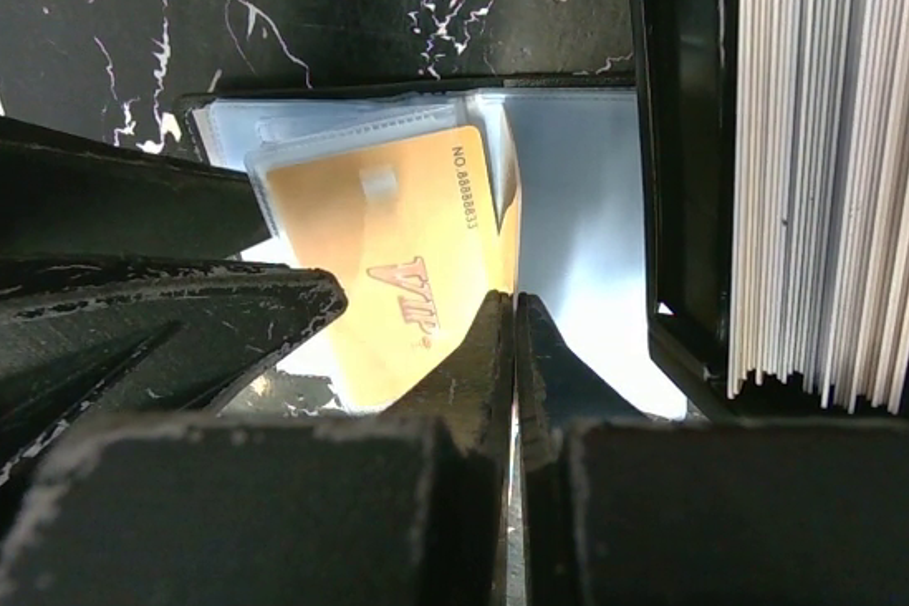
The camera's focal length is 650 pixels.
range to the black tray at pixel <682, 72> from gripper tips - 7cm
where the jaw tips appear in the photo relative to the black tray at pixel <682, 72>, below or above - below
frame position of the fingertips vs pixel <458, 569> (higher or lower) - higher
